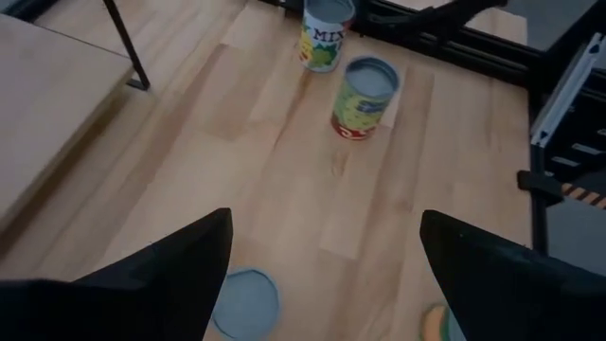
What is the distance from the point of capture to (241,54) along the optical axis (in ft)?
1.475

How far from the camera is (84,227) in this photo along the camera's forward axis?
31.7 cm

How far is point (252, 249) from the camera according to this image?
329 millimetres

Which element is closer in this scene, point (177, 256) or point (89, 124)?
point (177, 256)

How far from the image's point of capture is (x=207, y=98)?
1.335 ft

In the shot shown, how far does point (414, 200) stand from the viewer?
0.379 m

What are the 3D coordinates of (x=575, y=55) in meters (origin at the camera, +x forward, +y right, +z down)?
(0.406, 0.361, -0.158)

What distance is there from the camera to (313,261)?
33.1 cm

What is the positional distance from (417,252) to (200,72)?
367mm

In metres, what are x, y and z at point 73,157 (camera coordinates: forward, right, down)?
(0.348, -0.266, -0.018)

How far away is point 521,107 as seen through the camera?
1.554 feet

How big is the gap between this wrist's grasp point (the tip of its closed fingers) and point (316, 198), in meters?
0.255

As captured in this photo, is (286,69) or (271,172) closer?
(271,172)

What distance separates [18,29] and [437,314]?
568mm

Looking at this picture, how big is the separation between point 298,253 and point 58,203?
263mm

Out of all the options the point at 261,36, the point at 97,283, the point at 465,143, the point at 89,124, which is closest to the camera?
the point at 97,283

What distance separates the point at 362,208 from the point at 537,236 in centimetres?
22.4

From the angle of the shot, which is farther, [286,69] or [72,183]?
[286,69]

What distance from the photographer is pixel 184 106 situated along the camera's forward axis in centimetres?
39.8

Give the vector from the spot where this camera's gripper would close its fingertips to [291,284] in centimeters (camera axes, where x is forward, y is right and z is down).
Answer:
(20.9, -2.4, 9.6)

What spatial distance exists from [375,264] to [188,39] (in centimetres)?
40.5

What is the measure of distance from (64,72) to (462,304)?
0.438m

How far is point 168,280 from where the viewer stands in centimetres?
6.4

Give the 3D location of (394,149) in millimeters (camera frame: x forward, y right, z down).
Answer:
(410, 119, -33)

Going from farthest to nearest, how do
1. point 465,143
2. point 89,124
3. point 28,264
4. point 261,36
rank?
point 261,36 → point 465,143 → point 89,124 → point 28,264

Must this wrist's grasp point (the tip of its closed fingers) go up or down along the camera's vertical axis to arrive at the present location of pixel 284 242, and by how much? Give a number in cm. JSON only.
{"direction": "down", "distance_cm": 5.6}

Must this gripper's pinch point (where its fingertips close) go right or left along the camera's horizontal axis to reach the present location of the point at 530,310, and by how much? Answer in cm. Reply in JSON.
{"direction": "right", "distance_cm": 3.7}
